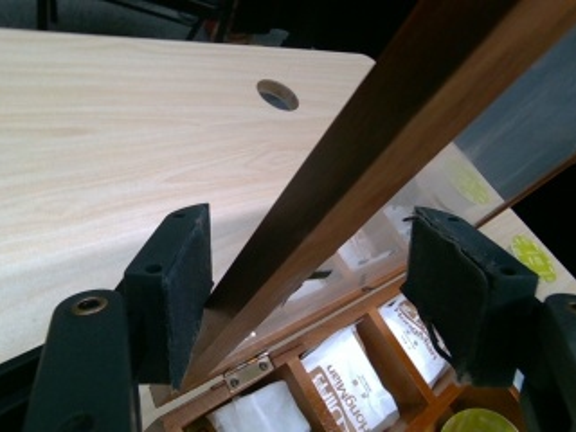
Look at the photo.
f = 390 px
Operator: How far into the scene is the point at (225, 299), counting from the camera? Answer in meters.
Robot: about 0.090 meters
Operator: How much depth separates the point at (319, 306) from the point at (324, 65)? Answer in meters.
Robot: about 0.297 meters
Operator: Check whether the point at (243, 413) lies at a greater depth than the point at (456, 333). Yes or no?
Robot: yes
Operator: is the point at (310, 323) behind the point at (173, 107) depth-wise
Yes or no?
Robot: no
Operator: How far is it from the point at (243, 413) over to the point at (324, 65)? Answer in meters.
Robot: about 0.449 meters
